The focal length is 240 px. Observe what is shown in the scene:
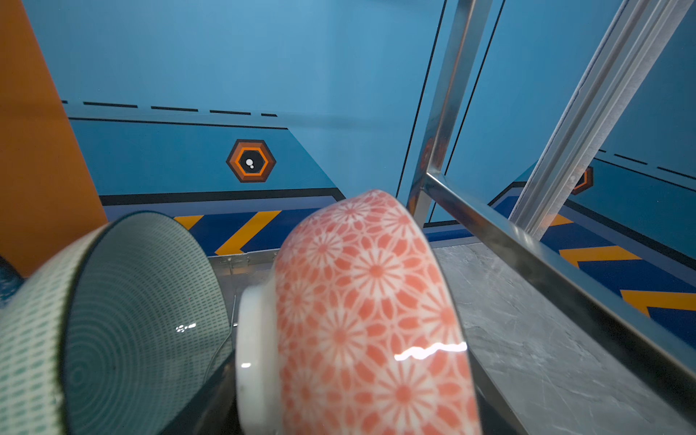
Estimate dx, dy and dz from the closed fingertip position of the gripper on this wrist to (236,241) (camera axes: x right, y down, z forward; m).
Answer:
(-0.125, -0.019, 0.198)

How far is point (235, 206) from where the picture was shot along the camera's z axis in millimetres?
272

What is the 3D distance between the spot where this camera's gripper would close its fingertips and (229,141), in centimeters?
21.5

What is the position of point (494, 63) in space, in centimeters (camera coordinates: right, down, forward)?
(18.4, -16.8, 29.1)

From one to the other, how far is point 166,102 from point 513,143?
439 millimetres

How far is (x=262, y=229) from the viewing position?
296 mm

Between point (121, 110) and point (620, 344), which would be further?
point (121, 110)

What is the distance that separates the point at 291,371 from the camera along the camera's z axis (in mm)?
63

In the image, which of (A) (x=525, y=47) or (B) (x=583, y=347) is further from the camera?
(A) (x=525, y=47)

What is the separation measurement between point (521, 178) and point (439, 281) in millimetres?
455

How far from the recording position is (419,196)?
17.9 cm

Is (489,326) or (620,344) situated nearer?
(620,344)

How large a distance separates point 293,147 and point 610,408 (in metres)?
0.361

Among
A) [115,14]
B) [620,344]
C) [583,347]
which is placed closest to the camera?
[620,344]

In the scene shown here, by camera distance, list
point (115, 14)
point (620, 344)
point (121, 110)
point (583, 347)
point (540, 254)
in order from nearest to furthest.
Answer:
point (620, 344) < point (540, 254) < point (115, 14) < point (121, 110) < point (583, 347)

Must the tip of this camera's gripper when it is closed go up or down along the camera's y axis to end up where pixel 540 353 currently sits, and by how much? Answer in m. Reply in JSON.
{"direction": "down", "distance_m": 0.079}

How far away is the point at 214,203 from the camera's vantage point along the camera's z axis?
0.862ft

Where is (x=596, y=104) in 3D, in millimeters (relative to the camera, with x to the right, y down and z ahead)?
(353, -141, 336)

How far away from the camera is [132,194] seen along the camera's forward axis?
0.233m

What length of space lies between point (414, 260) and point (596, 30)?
0.457m

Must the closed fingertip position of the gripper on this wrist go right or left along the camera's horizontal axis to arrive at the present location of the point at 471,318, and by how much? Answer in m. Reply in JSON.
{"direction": "right", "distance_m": 0.142}

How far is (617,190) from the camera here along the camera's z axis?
1.117 ft

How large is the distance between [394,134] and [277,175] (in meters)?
0.146

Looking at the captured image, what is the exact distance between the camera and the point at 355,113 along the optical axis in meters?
0.266

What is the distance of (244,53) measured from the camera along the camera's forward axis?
0.209 meters

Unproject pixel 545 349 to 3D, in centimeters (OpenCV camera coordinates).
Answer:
(20.7, 12.8, 24.5)

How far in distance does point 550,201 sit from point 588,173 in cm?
5.8
